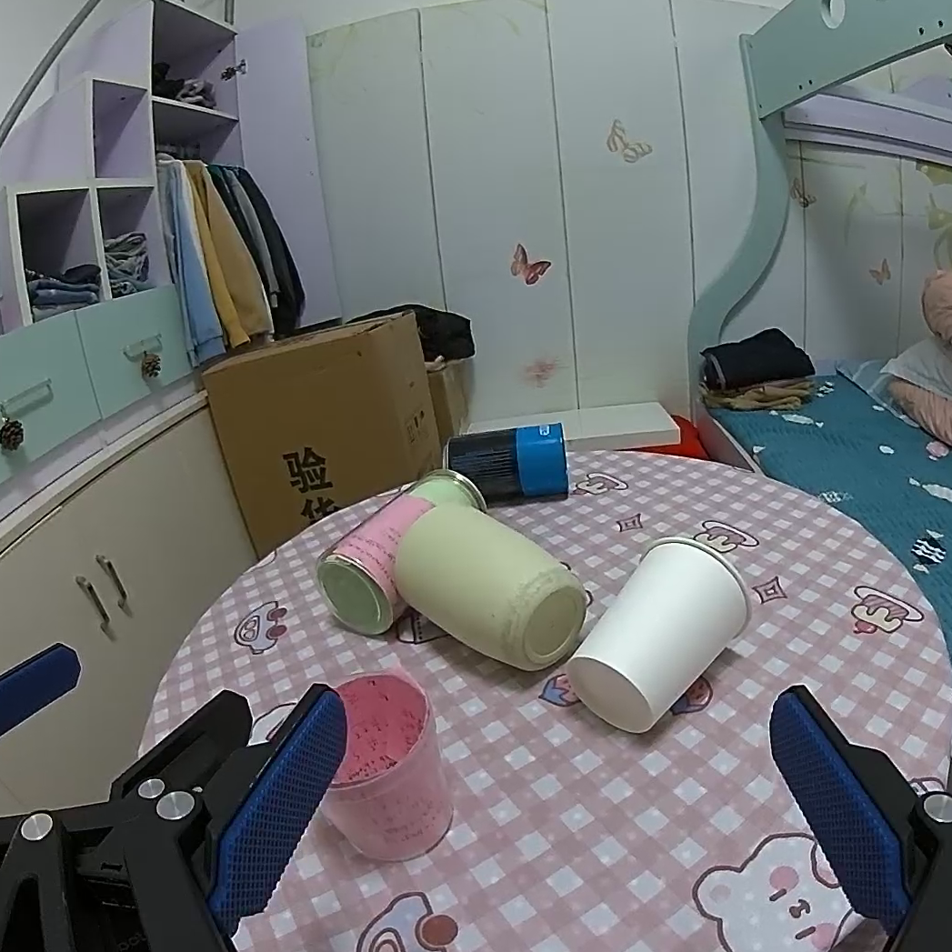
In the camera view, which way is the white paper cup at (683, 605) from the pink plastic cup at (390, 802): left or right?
right
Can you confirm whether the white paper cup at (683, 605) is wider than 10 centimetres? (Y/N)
N
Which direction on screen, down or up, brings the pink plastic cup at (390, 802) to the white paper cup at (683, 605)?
up
